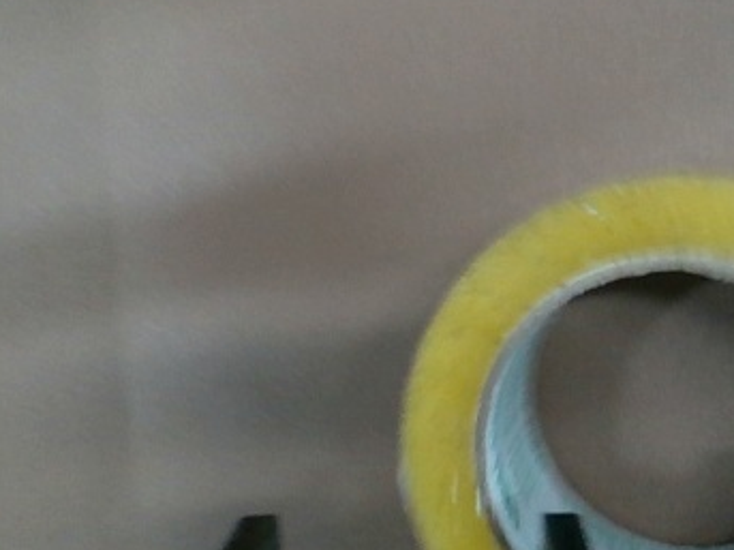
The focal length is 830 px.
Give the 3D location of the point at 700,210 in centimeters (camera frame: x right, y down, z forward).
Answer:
(6.5, -1.3, 15.5)

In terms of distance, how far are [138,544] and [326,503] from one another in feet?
0.220

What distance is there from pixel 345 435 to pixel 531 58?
11.5 centimetres

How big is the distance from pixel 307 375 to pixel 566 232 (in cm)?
10.2

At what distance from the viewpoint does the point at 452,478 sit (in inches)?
6.77

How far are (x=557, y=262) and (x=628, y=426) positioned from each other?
0.067 m

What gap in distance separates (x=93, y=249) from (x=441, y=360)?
5.62 inches

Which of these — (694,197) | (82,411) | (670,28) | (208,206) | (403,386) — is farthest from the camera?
(82,411)

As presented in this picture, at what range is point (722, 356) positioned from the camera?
197 mm

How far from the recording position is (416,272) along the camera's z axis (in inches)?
8.90

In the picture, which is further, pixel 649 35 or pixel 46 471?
pixel 46 471

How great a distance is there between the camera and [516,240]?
0.550ft

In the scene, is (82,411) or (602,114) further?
(82,411)

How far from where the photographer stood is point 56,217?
0.276 m

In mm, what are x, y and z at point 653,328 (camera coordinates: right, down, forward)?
(72, 14, 202)

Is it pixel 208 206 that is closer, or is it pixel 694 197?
pixel 694 197

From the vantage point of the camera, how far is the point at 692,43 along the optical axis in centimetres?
19.6

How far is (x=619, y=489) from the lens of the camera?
0.208 metres

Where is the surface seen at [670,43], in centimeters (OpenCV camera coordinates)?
(7.6, -5.8, 19.8)

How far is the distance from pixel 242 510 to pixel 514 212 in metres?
0.118

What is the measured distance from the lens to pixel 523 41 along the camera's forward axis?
213 millimetres

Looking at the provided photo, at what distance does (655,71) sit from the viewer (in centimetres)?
19.9

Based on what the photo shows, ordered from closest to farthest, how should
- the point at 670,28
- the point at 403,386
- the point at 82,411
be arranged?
the point at 670,28, the point at 403,386, the point at 82,411
